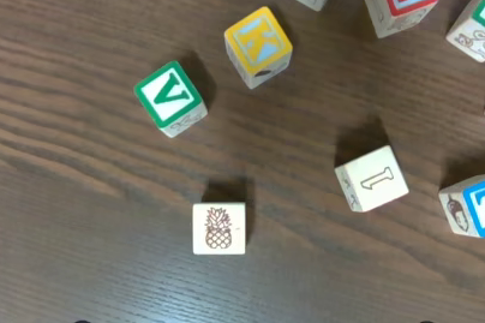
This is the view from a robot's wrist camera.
To be horizontally centred in the photo, the green-lettered cube at pixel x=168, y=95 would need to move right.
In image terms, the vertical direction the pineapple block at pixel x=219, y=231 must move to reach the green-lettered cube at pixel x=168, y=95 is up.
In image terms, the vertical direction the yellow-topped cube at pixel x=259, y=47 must move to reach the pineapple block at pixel x=219, y=231 is down.
